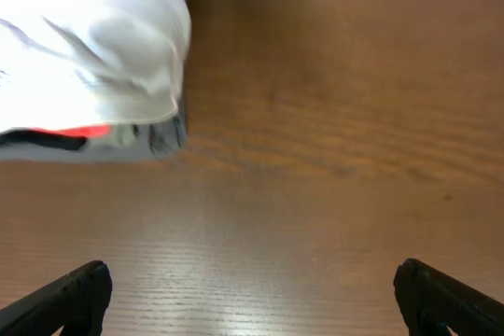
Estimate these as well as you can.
**Question:** Must the jaws be moved left so they line up with the white garment at pixel [89, 54]?
**Answer:** yes

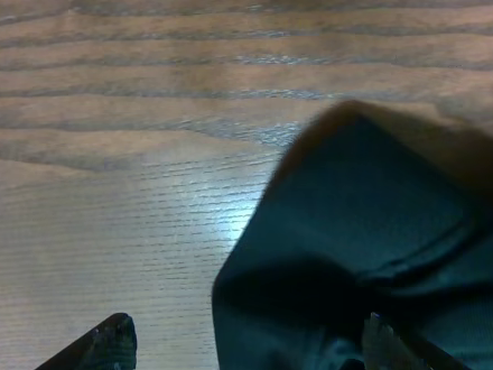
**Question:** Must the jaws be moved left so they line up with the black garment at pixel [368, 240]?
**Answer:** no

